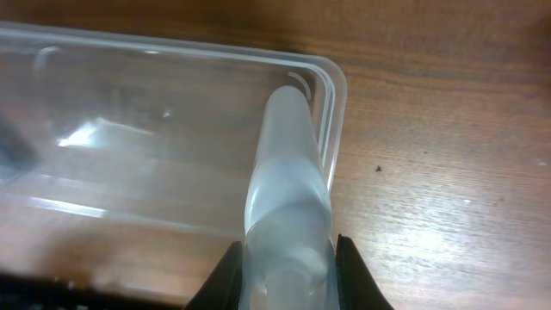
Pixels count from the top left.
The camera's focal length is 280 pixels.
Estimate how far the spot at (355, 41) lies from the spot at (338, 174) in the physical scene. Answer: roughly 129 millimeters
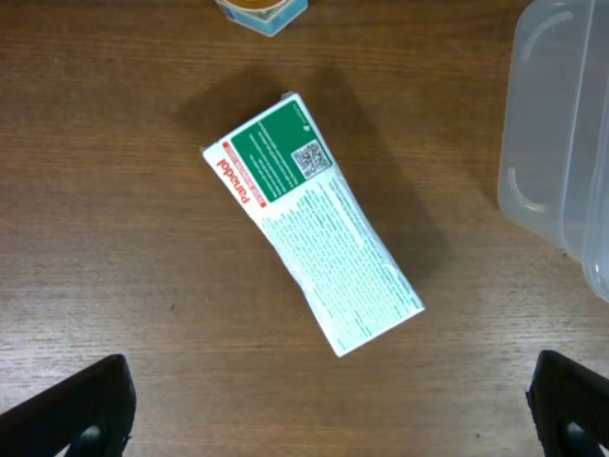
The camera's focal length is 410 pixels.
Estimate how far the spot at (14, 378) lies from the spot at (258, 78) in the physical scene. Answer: roughly 218 millimeters
